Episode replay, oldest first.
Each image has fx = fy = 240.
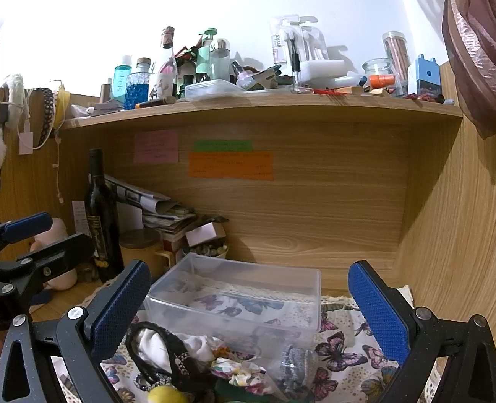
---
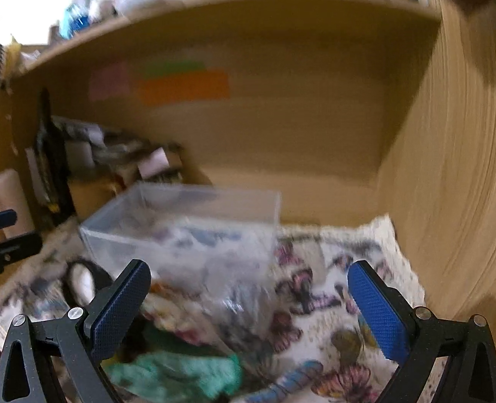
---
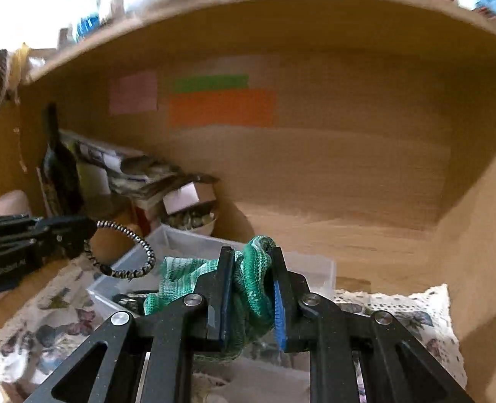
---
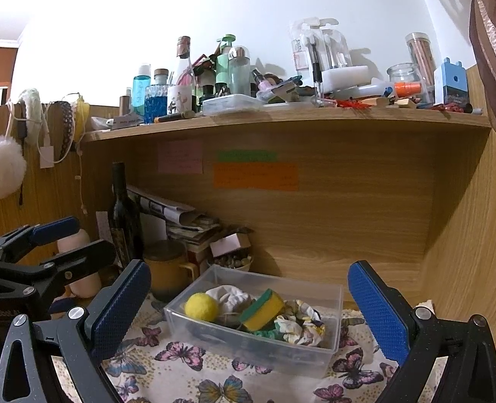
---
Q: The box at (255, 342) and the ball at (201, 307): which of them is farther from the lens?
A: The ball.
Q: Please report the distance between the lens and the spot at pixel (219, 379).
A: ~10.5 inches.
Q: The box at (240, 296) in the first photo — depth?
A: ~17.4 inches.
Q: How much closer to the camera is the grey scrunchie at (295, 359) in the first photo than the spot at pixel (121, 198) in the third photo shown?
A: 4.5 inches.
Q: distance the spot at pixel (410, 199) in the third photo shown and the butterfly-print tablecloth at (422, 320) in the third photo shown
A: ~8.3 inches.
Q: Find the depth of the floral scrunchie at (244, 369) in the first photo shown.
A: ~8.2 inches.
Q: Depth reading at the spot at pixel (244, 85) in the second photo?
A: ~16.9 inches.
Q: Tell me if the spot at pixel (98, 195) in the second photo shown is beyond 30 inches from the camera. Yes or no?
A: No.
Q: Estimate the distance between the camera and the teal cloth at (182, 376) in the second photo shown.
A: ~5.4 inches.
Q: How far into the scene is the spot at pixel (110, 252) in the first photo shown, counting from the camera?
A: ~16.5 inches.
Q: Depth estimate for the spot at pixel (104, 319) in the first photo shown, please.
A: ~2.5 inches.
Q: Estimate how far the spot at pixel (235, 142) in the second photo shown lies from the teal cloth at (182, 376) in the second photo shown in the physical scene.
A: ~17.1 inches.
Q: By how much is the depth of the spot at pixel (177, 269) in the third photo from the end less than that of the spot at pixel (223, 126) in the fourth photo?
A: 2.9 inches.
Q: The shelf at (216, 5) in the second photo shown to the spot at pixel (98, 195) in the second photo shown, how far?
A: ~14.0 inches.
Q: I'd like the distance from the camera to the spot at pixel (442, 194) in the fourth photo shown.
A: ~14.0 inches.
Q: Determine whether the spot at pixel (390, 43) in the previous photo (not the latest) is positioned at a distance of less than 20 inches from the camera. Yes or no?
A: Yes.
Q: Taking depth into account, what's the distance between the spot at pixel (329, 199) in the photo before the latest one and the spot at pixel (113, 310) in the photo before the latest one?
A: ~14.4 inches.
